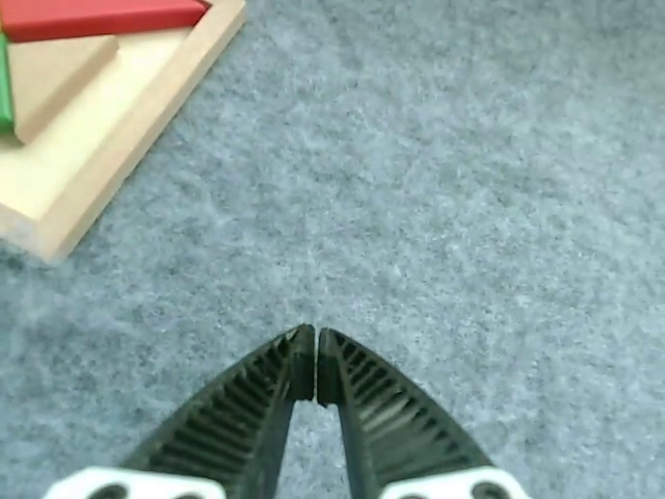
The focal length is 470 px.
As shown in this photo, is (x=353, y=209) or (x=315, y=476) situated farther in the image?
(x=353, y=209)

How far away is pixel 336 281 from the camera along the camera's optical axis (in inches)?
6.33

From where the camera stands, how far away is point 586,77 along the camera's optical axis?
21.2 centimetres

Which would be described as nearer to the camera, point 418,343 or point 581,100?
point 418,343

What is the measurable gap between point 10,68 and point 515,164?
0.187 meters

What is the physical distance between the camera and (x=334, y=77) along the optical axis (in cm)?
18.7

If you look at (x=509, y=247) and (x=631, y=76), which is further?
(x=631, y=76)

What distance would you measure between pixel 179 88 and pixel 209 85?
0.049 feet

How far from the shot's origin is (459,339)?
16.3cm

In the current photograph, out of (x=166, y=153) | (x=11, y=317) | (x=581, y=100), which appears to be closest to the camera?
(x=11, y=317)

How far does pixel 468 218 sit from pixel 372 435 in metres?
0.110

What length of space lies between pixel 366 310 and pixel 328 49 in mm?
108

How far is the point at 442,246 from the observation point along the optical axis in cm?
17.2

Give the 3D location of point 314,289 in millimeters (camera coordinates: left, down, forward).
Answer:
(11, 13, 158)

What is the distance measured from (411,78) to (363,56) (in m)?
0.022

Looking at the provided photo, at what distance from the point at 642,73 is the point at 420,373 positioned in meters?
0.180

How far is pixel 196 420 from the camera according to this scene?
89mm

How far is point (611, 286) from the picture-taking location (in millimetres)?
180

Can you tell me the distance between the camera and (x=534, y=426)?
157 millimetres

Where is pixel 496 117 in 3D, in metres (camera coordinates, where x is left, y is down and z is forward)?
(-0.063, -0.055, 0.195)

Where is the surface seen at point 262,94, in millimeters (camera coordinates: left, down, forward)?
(32, -59, 179)

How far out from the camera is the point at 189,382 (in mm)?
143

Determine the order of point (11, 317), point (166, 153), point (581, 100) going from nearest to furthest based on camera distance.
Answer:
1. point (11, 317)
2. point (166, 153)
3. point (581, 100)
